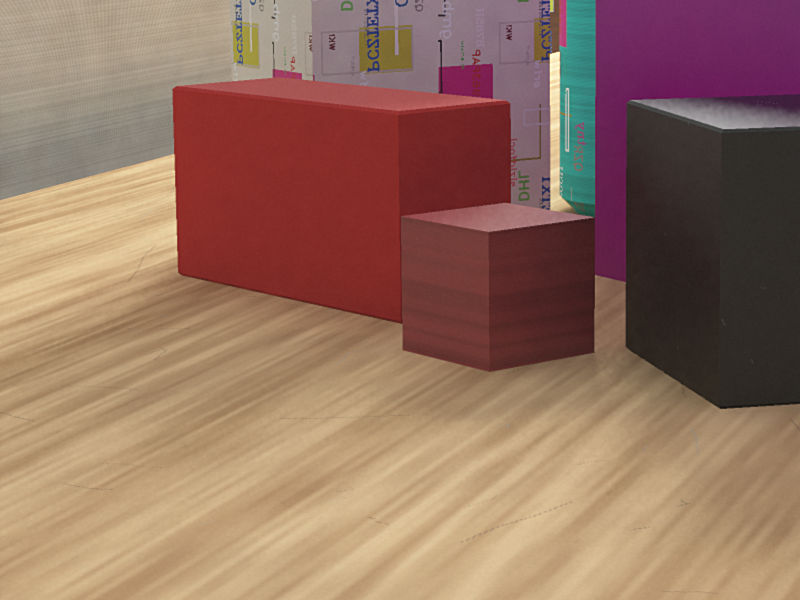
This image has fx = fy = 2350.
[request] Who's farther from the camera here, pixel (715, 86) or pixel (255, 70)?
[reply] It's pixel (255, 70).
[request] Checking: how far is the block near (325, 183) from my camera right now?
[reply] 69.0 centimetres or so.
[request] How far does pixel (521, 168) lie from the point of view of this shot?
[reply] Approximately 82.4 centimetres.
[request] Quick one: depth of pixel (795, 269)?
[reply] Pixel (795, 269) sits about 56.0 centimetres away.
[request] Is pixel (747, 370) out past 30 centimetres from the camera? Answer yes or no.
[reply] Yes
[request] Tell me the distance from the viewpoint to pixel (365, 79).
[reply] It's roughly 78.8 centimetres from the lens.
